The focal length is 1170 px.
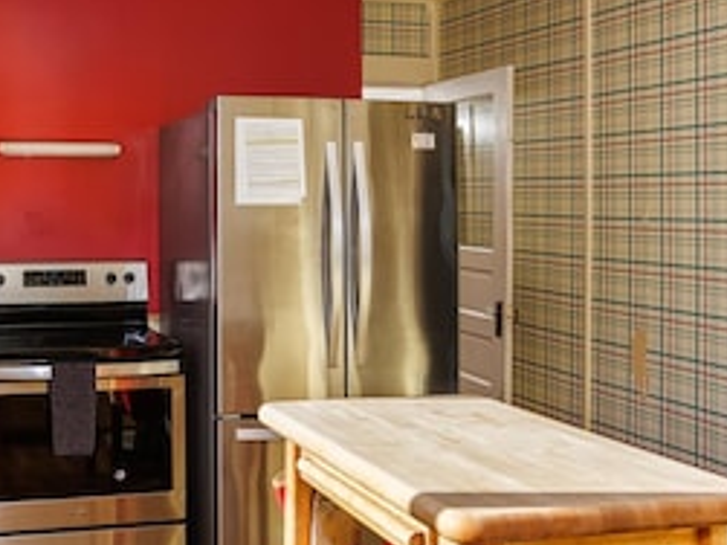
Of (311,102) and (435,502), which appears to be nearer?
(435,502)

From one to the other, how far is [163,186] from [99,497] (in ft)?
4.28

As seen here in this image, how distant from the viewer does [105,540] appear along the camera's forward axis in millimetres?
3809

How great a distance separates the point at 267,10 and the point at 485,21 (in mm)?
1203

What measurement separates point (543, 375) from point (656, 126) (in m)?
1.30

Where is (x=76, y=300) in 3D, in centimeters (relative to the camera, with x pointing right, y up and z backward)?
(-106, -10, -427)

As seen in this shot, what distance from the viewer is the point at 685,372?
427 centimetres

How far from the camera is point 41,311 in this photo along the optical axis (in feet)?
13.8

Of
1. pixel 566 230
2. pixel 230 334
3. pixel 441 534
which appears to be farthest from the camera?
pixel 566 230

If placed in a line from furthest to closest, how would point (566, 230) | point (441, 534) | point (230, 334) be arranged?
point (566, 230) → point (230, 334) → point (441, 534)

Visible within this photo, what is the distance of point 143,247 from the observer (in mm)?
4669

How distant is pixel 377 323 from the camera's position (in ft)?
13.2

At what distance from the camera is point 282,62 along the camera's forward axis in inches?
192

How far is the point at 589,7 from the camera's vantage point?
4.79 m

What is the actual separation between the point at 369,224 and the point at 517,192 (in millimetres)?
1572

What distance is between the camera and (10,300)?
4.17 meters

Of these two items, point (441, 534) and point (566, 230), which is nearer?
point (441, 534)

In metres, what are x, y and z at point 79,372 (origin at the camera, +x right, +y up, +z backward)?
(-0.90, -0.32, -3.66)

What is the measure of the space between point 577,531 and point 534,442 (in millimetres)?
479

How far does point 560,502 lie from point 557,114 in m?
3.43

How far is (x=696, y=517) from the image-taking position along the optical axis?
6.06 feet

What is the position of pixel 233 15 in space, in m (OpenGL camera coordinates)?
(-0.54, 1.05, -4.80)

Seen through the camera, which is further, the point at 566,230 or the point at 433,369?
the point at 566,230
